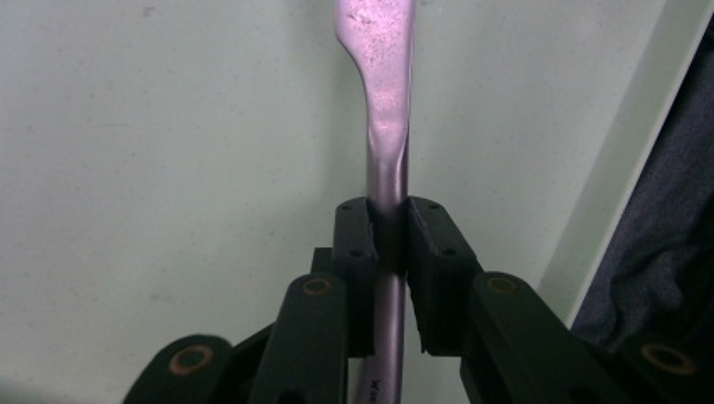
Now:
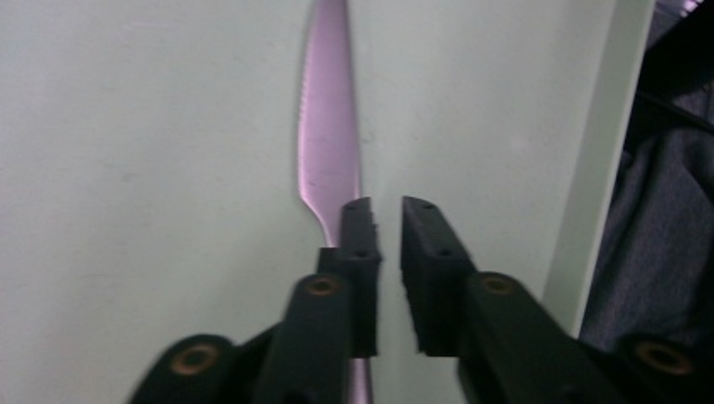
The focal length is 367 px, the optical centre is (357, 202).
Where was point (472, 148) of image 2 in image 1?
[535, 28]
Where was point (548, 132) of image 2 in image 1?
[617, 18]
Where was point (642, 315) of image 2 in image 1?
[647, 230]
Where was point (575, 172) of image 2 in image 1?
[636, 67]
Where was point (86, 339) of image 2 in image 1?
[112, 194]
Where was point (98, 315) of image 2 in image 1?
[123, 170]
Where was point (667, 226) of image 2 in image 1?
[689, 148]
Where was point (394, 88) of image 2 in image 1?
out of view
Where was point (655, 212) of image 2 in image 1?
[681, 133]
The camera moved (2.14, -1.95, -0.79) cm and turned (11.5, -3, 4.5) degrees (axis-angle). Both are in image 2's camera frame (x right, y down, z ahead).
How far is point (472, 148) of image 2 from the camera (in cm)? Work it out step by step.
In image 1: (535, 28)
Lens distortion: small
Corrected for the turn = (535, 28) rotated by (-11.5, 3, -4.5) degrees = (534, 95)
Parallax in x = 534 - 472 = 62 px
Pixels from centre = 534 - 357 = 177 px
Depth = (focal length * move right - pixels from centre * move ahead) / parallax = (367 * 2.14 - 177 * (-0.79)) / 62 = (785.38 - (-139.83)) / 62 = 925.21 / 62 = 14.9 cm
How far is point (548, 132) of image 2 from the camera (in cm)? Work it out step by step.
In image 1: (617, 18)
Lens distortion: small
Corrected for the turn = (617, 18) rotated by (-11.5, 3, -4.5) degrees = (612, 79)
Parallax in x = 612 - 548 = 64 px
Pixels from centre = 612 - 357 = 255 px
Depth = (focal length * move right - pixels from centre * move ahead) / parallax = (367 * 2.14 - 255 * (-0.79)) / 64 = (785.38 - (-201.45)) / 64 = 986.83 / 64 = 15.4 cm
